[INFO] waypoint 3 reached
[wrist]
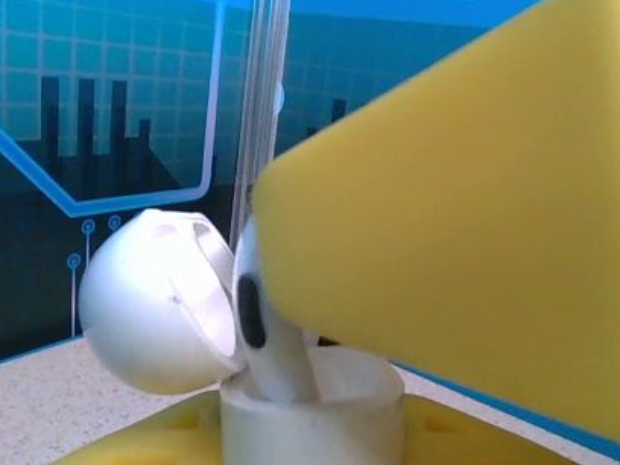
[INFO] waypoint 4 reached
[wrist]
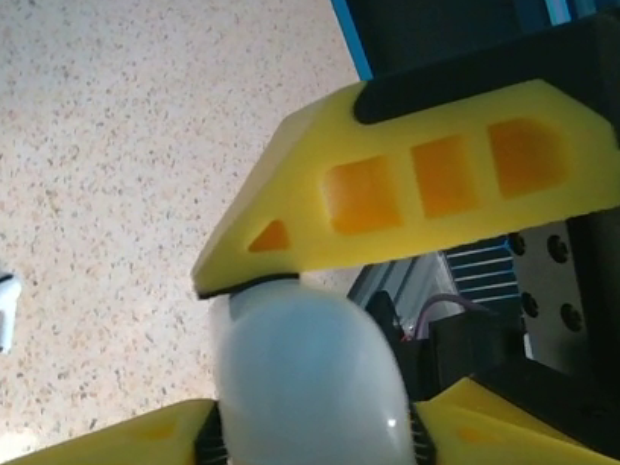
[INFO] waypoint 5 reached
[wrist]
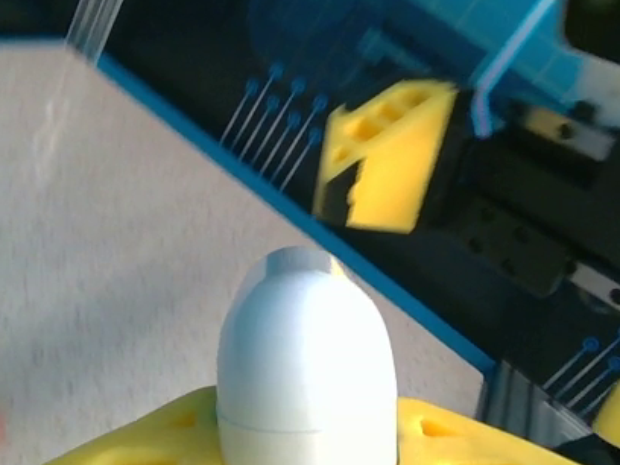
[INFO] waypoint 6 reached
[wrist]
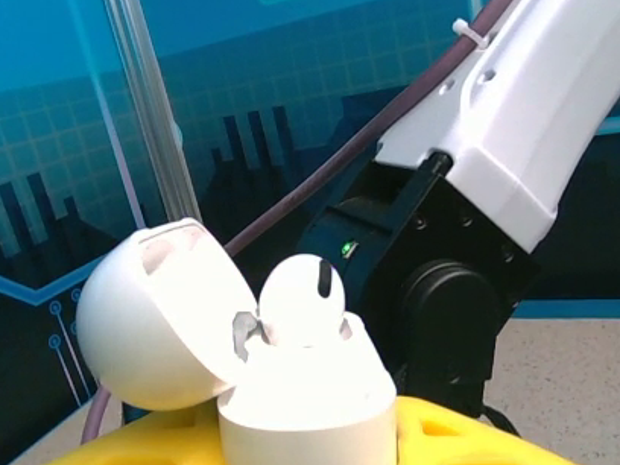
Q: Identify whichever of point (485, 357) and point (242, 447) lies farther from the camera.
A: point (485, 357)
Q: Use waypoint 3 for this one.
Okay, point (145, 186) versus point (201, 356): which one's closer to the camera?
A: point (201, 356)
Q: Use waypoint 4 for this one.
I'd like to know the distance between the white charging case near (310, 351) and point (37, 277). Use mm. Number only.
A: 236
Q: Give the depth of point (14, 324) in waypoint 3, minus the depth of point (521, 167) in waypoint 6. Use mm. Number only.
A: 446
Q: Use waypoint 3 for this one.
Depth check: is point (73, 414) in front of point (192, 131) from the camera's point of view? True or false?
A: True.
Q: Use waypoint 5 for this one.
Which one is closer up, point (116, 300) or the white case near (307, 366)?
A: white case near (307, 366)
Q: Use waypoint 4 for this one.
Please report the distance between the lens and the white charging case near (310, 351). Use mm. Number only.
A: 68
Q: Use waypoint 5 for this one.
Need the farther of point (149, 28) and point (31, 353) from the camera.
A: point (149, 28)
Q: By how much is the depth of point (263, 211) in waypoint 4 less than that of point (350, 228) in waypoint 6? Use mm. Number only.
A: 131
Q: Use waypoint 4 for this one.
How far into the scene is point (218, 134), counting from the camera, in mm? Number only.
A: 407
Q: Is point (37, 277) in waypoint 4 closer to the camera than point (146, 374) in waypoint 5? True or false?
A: True.
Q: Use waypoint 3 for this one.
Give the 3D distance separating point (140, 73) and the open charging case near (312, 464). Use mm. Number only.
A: 702
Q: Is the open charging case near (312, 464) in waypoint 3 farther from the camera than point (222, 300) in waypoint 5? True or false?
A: False.
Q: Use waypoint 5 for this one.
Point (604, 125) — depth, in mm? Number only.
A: 206
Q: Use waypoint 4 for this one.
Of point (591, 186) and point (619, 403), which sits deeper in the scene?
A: point (619, 403)
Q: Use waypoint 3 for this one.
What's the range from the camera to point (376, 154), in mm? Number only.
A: 47
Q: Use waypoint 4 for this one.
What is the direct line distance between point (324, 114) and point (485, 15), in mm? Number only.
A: 623
